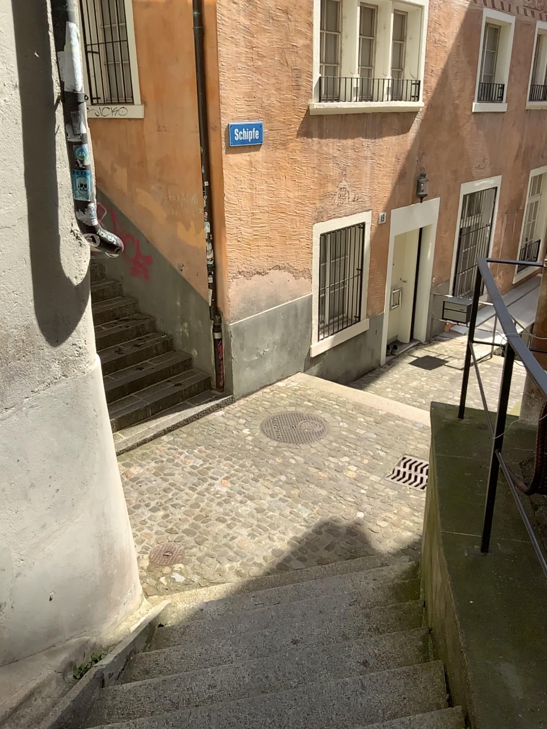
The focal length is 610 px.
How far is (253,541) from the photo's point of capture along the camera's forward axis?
4.77m

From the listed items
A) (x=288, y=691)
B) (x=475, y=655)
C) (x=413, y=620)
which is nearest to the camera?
(x=475, y=655)

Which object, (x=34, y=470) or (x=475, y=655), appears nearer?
(x=475, y=655)

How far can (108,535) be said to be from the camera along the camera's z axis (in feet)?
9.43

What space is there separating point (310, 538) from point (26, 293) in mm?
3287

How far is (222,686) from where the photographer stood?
2.47 meters

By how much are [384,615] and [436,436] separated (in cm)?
95

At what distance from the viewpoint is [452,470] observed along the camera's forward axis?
115 inches

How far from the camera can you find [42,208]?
6.99 ft

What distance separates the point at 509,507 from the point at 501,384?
2.25 feet

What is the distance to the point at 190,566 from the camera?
4309 mm

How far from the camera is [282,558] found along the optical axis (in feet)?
14.4

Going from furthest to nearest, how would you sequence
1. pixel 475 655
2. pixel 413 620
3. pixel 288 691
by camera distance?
pixel 413 620 → pixel 288 691 → pixel 475 655

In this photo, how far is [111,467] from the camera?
2.88 metres

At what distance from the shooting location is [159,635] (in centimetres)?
318

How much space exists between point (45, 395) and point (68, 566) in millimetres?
798

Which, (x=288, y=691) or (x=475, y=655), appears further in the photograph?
(x=288, y=691)

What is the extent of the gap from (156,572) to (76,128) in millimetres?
3081

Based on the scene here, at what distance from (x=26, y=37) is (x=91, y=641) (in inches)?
98.6

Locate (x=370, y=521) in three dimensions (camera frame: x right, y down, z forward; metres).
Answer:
(0.78, 1.29, 4.94)

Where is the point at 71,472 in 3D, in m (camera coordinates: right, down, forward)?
(-0.86, 0.47, 2.56)

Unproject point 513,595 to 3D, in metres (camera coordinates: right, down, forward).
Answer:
(0.86, 0.84, 2.19)
